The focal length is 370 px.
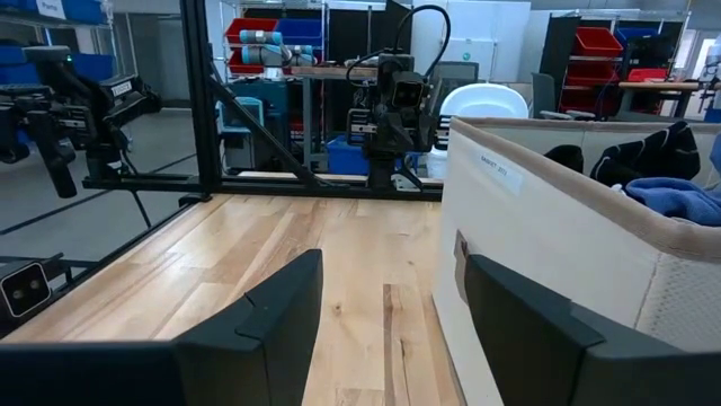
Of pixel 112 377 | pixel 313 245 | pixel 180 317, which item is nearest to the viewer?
pixel 112 377

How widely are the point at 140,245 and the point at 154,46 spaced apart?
4447 millimetres

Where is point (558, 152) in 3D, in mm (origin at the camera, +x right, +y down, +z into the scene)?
(154, -42, 287)

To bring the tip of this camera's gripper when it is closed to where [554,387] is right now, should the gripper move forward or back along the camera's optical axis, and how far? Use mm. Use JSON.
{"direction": "back", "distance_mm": 43}

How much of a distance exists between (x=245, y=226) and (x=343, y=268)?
0.217 metres

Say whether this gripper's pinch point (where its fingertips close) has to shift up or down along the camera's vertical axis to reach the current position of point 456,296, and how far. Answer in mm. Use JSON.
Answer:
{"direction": "down", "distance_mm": 60}

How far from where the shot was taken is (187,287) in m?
0.430

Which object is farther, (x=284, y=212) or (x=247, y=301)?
(x=284, y=212)

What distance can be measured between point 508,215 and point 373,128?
40.8 cm

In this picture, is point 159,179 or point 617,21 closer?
point 159,179

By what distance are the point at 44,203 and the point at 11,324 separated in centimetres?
304.9

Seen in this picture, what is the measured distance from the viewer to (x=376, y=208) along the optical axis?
2.314ft

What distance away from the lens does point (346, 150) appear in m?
2.150

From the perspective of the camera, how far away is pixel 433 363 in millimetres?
325

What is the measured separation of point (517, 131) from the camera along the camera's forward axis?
371mm

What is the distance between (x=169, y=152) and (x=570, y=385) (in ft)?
14.533

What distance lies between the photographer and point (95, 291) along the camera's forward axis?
0.416 m

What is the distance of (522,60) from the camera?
156.14 inches

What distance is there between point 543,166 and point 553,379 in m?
0.130

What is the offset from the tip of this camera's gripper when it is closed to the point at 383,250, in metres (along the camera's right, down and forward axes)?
(0.020, 0.047, 0.425)

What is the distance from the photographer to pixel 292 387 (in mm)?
76

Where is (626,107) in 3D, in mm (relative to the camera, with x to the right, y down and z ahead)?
(2586, -958, 3539)

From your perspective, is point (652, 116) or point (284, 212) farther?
point (652, 116)

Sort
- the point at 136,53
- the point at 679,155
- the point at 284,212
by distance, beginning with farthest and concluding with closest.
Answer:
the point at 136,53 → the point at 284,212 → the point at 679,155

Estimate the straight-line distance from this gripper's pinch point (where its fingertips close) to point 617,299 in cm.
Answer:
7.7

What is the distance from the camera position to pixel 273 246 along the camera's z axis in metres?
0.537

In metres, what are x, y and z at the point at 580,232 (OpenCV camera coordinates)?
(0.085, 0.011, 0.142)
